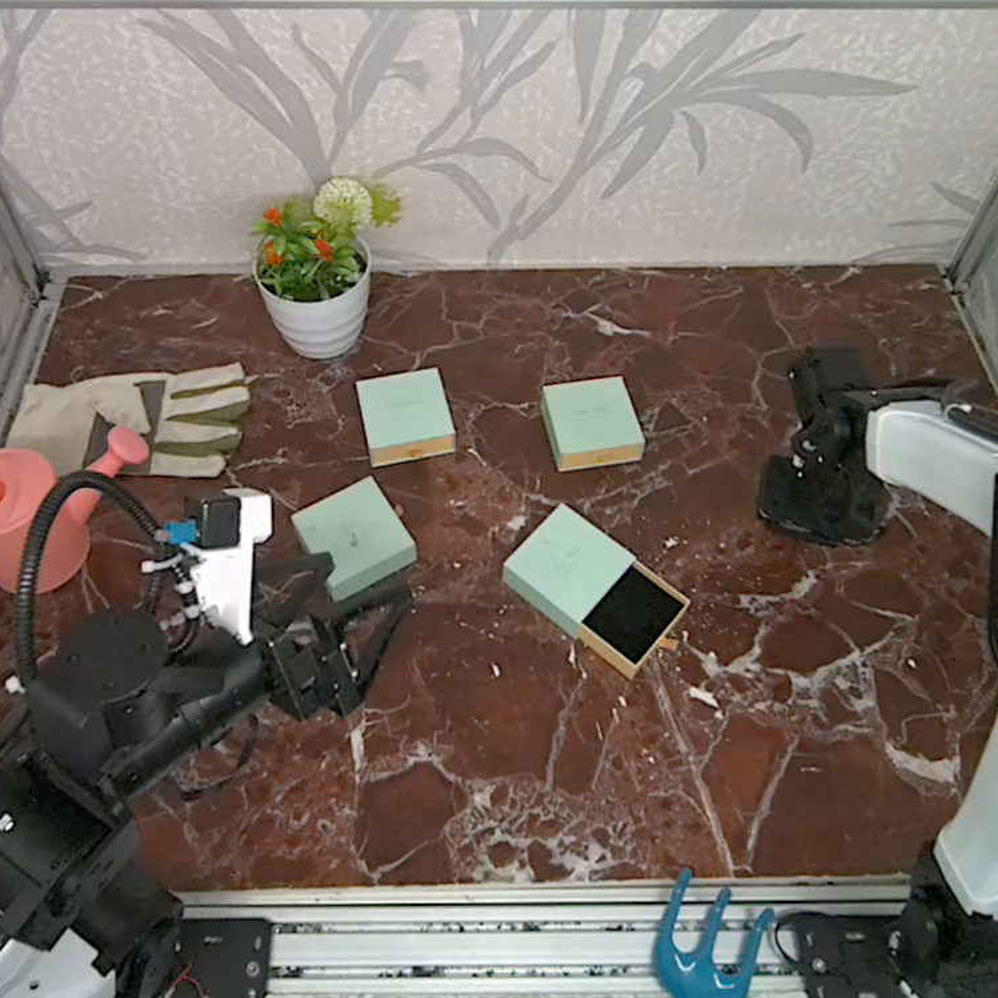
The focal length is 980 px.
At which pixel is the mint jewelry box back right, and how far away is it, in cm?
(593, 424), 105.5 cm
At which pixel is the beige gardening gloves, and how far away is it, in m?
(189, 420), 1.076 m
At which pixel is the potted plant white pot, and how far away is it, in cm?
(333, 325), 109.5 cm
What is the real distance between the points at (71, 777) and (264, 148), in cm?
75.5
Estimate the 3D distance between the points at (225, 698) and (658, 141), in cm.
80.6
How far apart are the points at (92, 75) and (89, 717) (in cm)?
76.6
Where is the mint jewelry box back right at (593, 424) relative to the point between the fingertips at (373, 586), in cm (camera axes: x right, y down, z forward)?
20.5, -8.9, 36.8
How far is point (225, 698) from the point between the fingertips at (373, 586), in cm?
13.1
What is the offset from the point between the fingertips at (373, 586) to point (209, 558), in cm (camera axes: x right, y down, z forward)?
-9.3, -3.7, -8.6
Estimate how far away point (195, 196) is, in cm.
118.9
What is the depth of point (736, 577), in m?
0.968
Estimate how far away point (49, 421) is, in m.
1.086
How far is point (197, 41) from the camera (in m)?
1.028
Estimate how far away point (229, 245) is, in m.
1.246
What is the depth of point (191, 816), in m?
0.832
